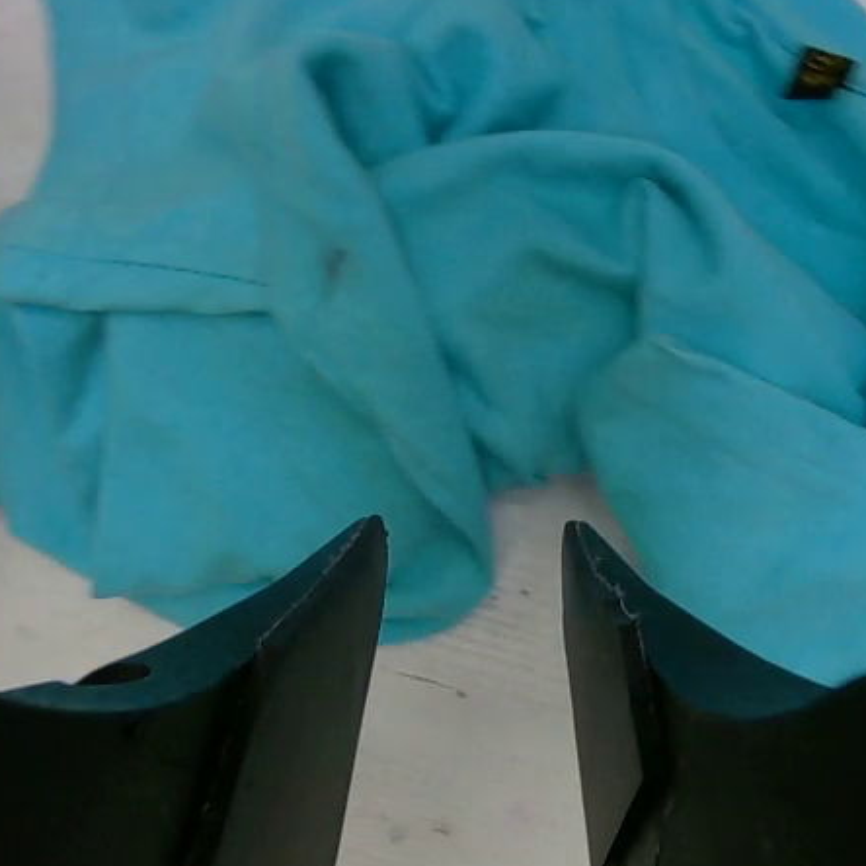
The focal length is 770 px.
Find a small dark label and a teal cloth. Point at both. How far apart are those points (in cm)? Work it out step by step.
Small dark label: at (822, 73), depth ≈ 20.3 cm
Teal cloth: at (393, 246), depth ≈ 18.5 cm
Offset across the image ≈ 12.3 cm
Depth offset = 20.3 − 18.5 = 1.8 cm
Distance = √(offset across the image² + depth offset²) = √(12.3² + 1.8²) = 12.4 cm
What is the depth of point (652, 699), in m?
0.071
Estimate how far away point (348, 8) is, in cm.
20.5
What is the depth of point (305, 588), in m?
0.106
